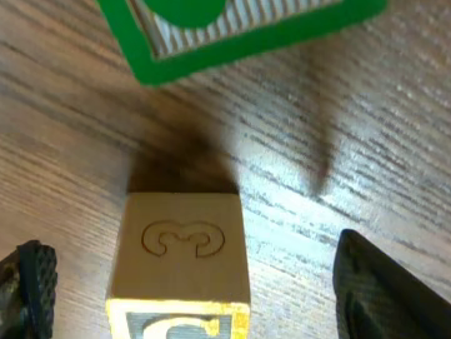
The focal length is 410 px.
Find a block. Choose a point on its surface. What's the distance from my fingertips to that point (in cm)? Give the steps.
Where the fingertips would meet: at (177, 262), depth: about 9.5 cm
Block: at (178, 292), depth: about 7.9 cm
Ahead = object depth - fingertip depth = 7.9 - 9.5 = -1.6 cm
Right of the fingertips: about 0.0 cm
Down from the fingertips: about 0.0 cm
Total distance = sqrt(ahead^2 + right^2 + down^2) = sqrt((-1.6)^2 + 0.0^2 + 0.0^2) = 1.6 cm
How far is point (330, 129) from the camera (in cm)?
9.0
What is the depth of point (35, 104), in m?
0.090
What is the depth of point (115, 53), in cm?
8.2
